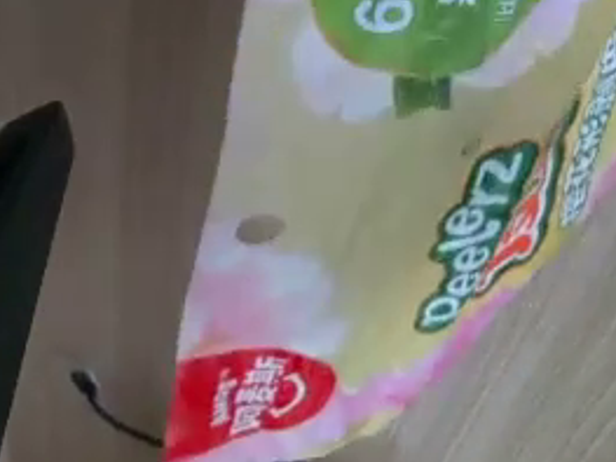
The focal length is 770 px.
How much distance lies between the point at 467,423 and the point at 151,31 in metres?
0.243

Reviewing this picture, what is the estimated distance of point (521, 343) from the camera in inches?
13.40

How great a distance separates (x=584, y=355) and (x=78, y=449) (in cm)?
42.9

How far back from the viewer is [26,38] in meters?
0.408

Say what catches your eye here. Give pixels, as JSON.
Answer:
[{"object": "pouch", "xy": [497, 97]}]

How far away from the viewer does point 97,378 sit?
0.547 m

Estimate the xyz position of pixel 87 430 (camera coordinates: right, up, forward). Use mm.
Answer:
(-165, -148, 588)

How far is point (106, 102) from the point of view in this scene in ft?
1.310

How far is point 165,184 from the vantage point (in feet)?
1.339

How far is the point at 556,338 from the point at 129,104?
9.22 inches

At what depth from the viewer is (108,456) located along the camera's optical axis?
0.590 meters

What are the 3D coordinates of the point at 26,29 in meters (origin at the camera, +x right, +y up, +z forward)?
(-0.151, 0.109, 0.404)

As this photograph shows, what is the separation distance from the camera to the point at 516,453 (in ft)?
1.224

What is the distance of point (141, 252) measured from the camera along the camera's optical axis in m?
0.448
